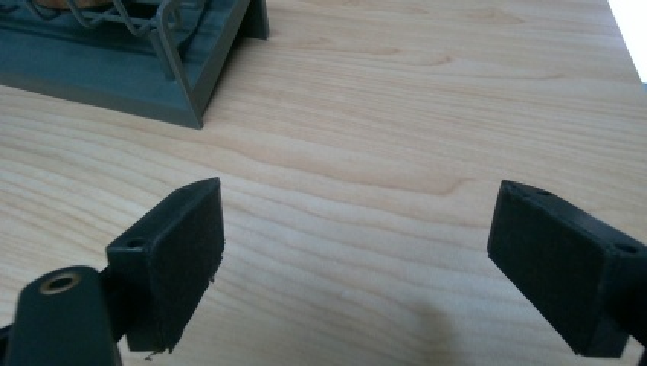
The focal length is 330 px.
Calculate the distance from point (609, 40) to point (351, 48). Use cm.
17.1 centimeters or so.
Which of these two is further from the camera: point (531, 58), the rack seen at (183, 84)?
Point (531, 58), I'd say.
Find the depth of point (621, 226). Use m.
Around 0.136 meters.
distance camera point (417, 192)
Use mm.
149 millimeters or so.
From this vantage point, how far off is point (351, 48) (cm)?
That's 22.0 centimeters.
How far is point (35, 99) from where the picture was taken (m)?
It's roughly 0.195 meters from the lens.
